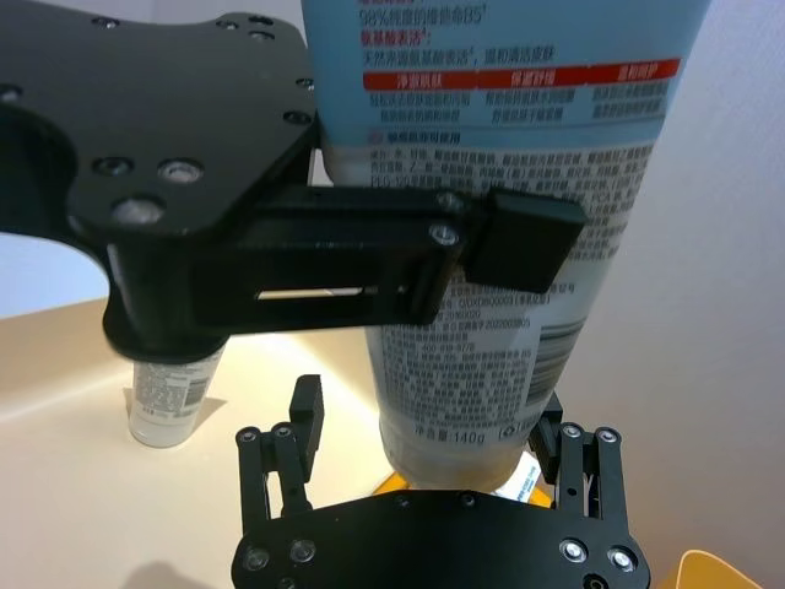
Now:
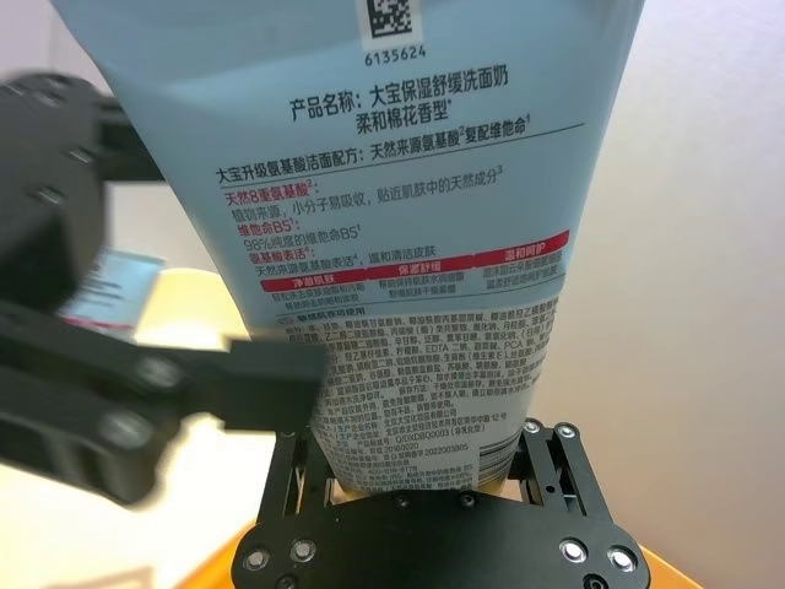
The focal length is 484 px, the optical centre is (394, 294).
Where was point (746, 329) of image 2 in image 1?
out of view
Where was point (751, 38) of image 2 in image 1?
out of view
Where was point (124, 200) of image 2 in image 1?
hidden
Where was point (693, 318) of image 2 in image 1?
out of view
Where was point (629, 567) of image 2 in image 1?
on the gripper
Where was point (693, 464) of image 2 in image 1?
out of view
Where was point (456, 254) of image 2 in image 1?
moved
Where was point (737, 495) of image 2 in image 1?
out of view
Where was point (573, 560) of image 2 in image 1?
moved
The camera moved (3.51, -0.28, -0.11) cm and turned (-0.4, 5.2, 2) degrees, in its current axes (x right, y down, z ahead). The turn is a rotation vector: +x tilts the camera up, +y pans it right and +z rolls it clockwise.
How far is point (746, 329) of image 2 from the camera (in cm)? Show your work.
Match in image 1: out of view, so can't triangulate
Estimated depth ≈ 29.6 cm
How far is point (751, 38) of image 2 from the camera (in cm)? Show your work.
Match in image 1: out of view, so can't triangulate
Estimated depth ≈ 26.5 cm
